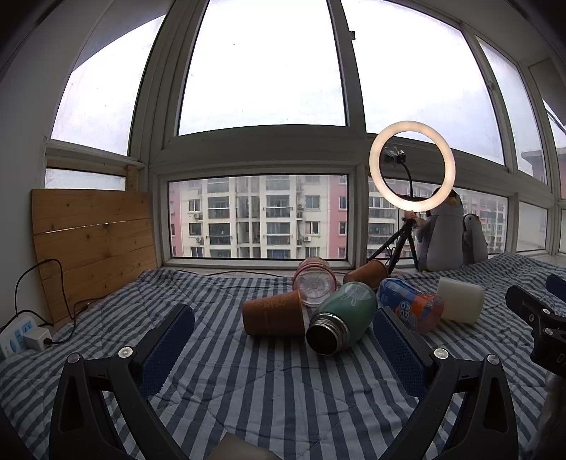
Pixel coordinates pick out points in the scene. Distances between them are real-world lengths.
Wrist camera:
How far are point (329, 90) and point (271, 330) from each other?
around 73.3 cm

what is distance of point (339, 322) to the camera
around 24.5 cm

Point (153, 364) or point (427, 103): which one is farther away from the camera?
point (427, 103)

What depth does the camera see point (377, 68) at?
around 58.4 cm

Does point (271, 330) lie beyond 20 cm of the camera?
yes

